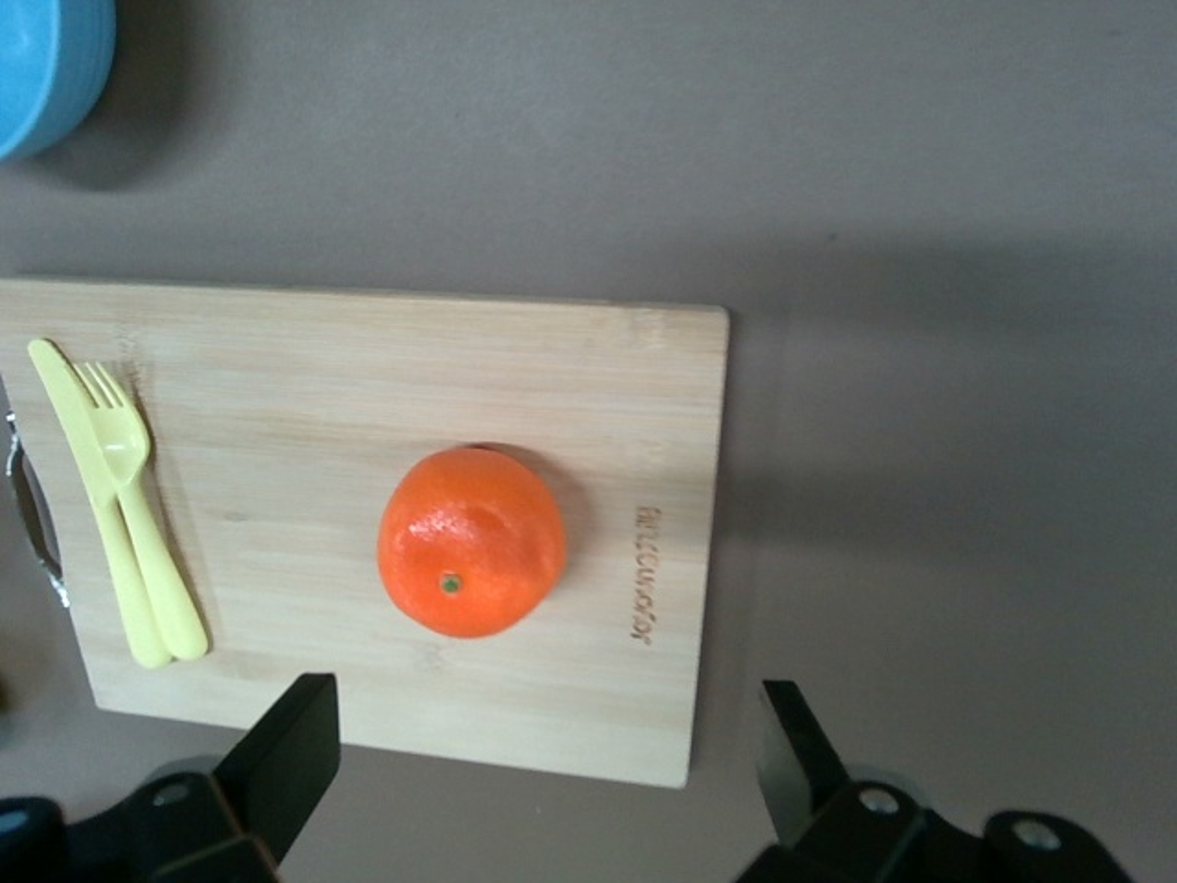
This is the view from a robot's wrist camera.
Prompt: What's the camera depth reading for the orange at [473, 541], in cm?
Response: 26.4

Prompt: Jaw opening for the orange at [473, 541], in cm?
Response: 7.5

